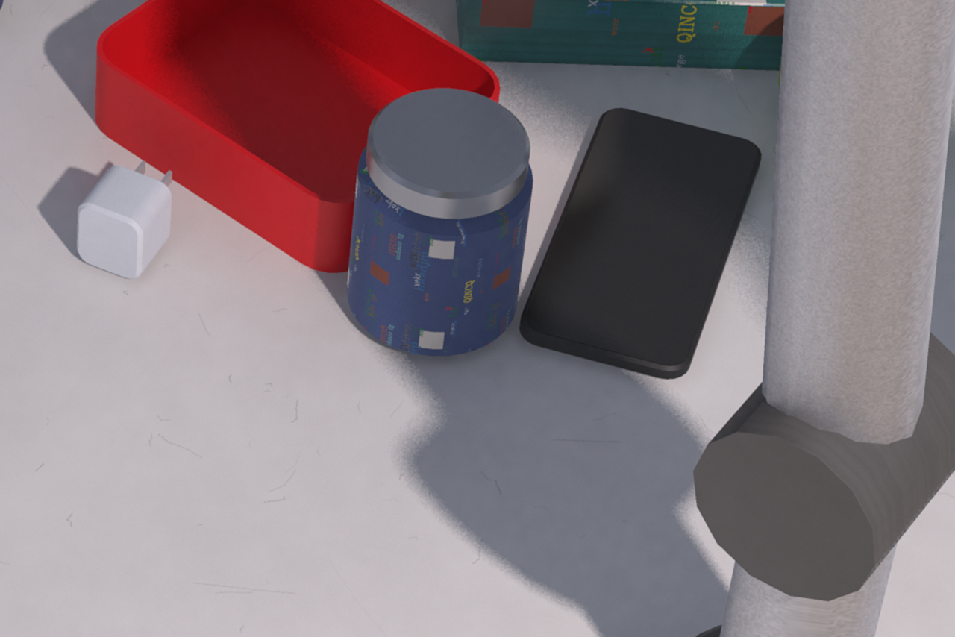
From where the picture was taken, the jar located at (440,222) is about 1.62m away.
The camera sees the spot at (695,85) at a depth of 1.82m.
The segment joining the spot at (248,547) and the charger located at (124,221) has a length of 0.16m.
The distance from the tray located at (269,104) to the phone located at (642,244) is 0.18m.
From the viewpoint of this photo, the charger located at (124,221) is 1.67m away.
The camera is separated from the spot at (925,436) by 1.39m.
